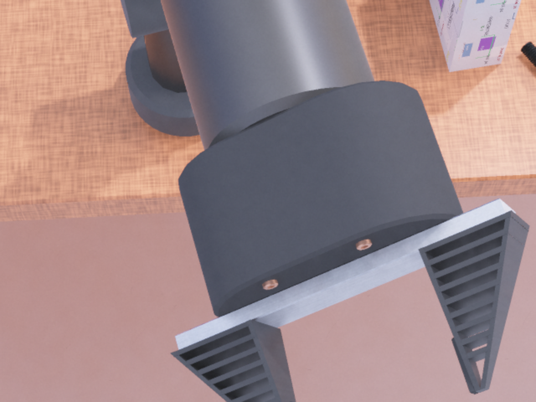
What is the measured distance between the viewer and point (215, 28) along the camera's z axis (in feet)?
1.407

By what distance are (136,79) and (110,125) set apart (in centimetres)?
4.3

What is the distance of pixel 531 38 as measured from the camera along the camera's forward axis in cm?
89.2

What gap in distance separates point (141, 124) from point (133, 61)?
4.6 centimetres

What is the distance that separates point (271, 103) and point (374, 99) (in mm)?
34

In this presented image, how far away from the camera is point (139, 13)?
729 millimetres

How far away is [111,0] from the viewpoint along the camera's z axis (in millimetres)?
907

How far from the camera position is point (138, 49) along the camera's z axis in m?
0.849

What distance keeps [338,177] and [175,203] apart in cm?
46.4

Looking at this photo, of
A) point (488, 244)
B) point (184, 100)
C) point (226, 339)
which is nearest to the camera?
point (488, 244)

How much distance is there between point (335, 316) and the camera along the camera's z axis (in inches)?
56.99

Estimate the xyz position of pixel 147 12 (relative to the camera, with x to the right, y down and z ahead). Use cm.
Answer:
(-6.9, -10.9, 73.0)

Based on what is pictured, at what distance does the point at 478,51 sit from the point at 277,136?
1.564 feet

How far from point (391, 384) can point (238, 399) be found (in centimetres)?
101.3

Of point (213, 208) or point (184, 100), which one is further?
point (184, 100)

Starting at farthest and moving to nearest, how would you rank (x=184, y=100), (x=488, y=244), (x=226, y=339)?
(x=184, y=100), (x=226, y=339), (x=488, y=244)

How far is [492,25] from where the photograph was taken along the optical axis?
833 mm

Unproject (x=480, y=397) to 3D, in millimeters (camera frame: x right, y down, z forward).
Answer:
(236, 218, 1408)

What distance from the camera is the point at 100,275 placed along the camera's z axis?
147.0 cm

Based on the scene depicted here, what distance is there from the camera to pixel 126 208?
859 millimetres

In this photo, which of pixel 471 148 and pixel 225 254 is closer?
pixel 225 254

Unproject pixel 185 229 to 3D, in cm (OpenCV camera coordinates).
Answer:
(-9.7, 3.3, 149.3)
